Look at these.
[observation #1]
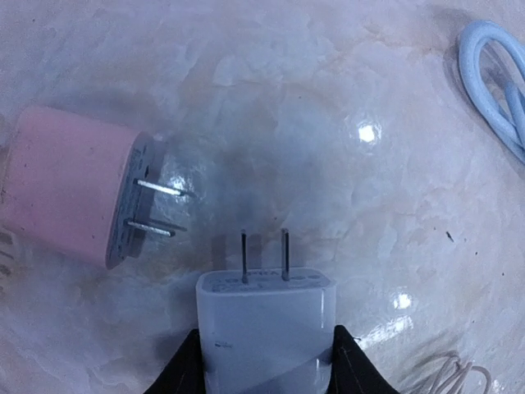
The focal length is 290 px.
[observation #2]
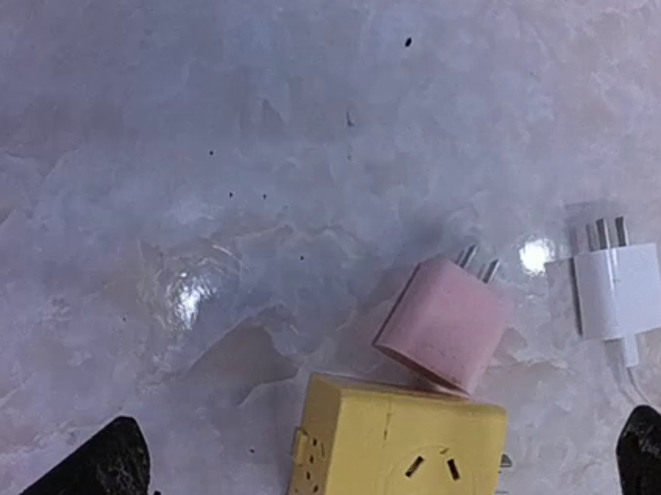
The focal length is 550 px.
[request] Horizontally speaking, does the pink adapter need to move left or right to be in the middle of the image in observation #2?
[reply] Left.
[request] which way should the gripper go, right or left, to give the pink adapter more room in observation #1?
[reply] Right.
